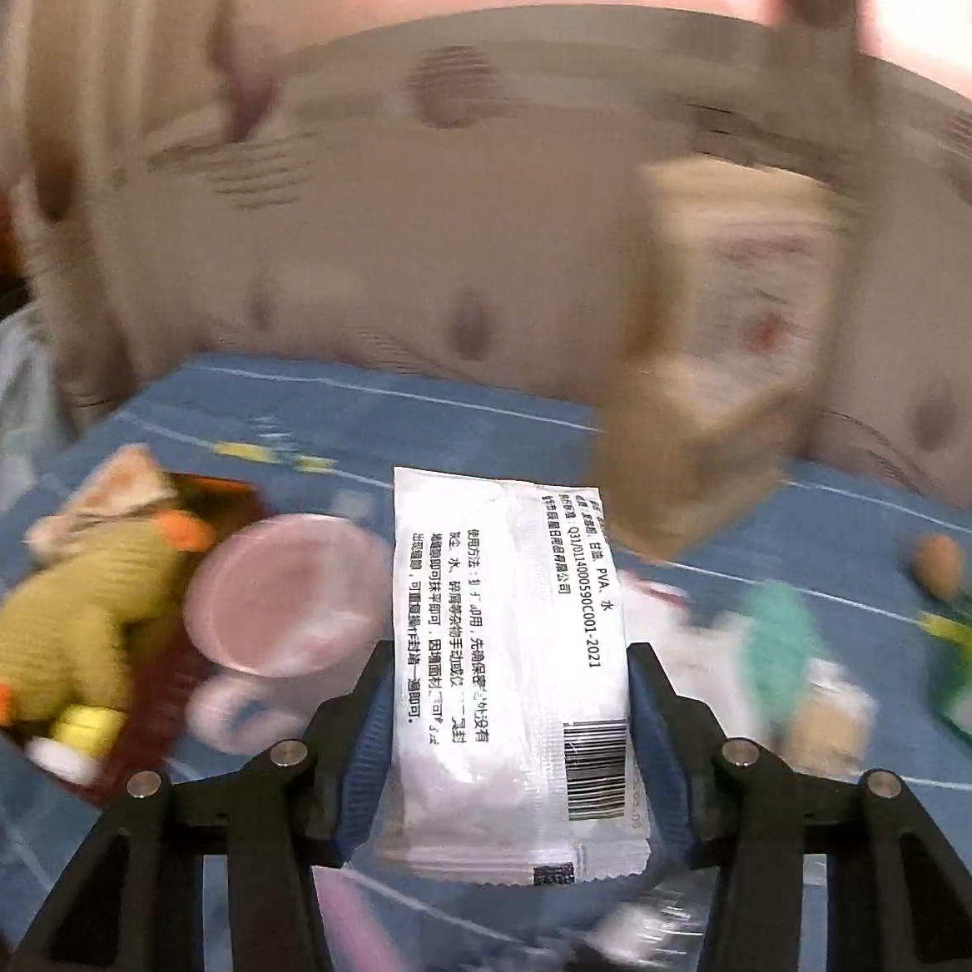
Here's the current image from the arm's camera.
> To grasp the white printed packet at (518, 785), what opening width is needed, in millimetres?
Somewhere near 49 mm.
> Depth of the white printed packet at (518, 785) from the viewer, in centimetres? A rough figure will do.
9 cm.
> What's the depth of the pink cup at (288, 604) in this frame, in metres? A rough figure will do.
The depth is 0.23 m.
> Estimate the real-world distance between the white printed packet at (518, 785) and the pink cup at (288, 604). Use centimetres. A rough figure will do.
Best guess: 18 cm.
